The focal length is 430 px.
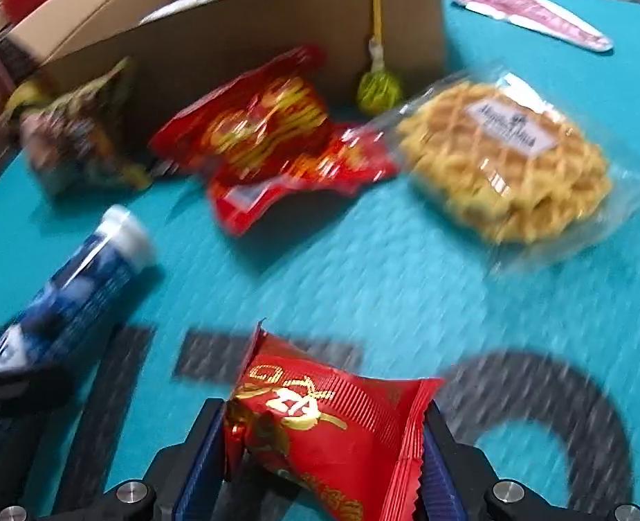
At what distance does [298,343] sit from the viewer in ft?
0.490

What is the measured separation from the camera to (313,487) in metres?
0.094

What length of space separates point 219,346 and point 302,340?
0.032 meters

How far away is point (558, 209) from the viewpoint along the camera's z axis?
0.465 ft

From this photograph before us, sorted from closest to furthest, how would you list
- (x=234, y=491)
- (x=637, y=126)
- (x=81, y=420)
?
(x=234, y=491) < (x=81, y=420) < (x=637, y=126)

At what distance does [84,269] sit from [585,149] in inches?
8.21

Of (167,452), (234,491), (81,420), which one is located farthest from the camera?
(81,420)

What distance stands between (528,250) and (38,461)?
218mm

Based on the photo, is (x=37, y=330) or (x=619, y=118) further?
(x=619, y=118)

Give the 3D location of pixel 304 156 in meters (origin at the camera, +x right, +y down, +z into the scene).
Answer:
(-0.008, -0.050, 0.204)

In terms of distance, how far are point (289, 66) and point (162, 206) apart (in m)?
0.099

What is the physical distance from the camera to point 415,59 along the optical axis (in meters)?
0.212

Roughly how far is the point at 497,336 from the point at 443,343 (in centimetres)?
1.9

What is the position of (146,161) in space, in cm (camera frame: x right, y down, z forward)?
(-11.0, -6.4, 25.1)

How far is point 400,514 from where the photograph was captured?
8.8cm

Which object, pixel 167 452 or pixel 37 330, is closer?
pixel 167 452

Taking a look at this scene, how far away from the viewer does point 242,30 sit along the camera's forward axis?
19.3 centimetres

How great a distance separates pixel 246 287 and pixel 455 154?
0.326 feet

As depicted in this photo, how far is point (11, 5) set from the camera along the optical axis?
0.264 meters

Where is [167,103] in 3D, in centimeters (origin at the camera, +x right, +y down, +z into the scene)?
(-9.1, -9.5, 23.3)

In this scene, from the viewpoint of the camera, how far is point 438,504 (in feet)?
0.265

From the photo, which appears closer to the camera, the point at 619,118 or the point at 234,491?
the point at 234,491

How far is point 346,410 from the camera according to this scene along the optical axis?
0.097 meters
